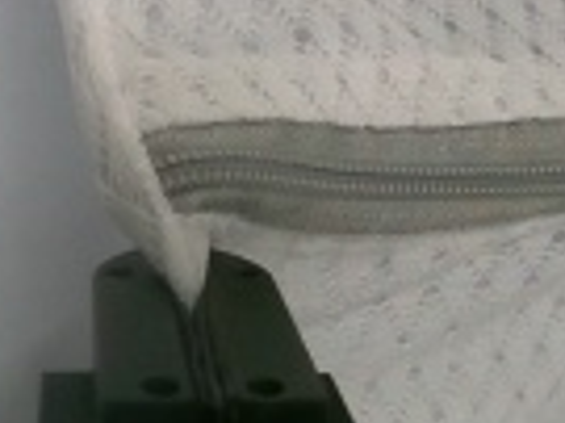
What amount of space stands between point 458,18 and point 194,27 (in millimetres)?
62

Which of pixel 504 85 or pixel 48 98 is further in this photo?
pixel 504 85

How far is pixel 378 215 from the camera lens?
0.472 ft

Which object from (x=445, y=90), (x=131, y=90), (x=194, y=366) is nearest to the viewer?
(x=194, y=366)

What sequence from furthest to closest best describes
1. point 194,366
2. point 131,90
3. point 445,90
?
point 445,90 > point 131,90 > point 194,366

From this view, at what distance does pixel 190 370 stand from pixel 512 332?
0.092m

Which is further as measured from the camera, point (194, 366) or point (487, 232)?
point (487, 232)

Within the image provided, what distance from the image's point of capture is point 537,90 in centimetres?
17.7

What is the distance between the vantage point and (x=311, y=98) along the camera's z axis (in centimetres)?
13.5

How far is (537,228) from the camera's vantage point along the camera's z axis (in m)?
0.173

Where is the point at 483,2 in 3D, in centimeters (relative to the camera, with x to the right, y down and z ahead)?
(3.4, -3.7, 17.6)

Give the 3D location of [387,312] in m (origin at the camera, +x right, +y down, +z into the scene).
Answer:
(0.015, 0.015, 0.144)

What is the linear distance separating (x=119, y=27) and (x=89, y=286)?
0.034 m

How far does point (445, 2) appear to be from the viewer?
0.558 feet

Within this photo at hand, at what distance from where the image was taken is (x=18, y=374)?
11.5 cm

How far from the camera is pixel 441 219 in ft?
0.506

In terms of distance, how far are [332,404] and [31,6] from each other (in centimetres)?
6.9

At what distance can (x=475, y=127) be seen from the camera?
0.522 ft

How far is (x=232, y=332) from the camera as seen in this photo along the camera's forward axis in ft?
0.291

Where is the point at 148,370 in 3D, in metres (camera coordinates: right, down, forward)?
(-0.012, 0.014, 0.081)

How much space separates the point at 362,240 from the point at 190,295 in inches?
1.92
